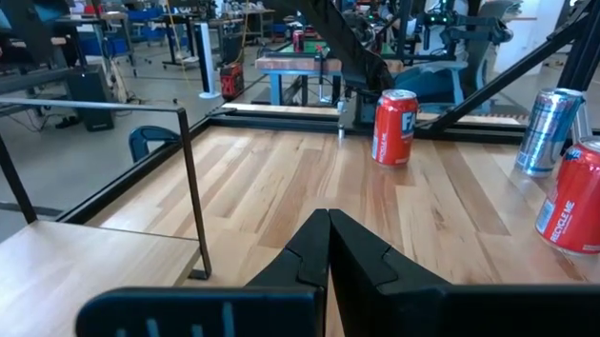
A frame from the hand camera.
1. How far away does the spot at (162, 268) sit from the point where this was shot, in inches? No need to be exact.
11
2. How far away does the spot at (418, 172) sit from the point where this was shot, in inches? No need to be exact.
20
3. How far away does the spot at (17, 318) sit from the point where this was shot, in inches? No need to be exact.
9
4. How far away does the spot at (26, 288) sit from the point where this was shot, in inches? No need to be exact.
10
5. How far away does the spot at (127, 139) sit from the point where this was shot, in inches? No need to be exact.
114
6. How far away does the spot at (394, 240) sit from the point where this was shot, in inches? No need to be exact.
15
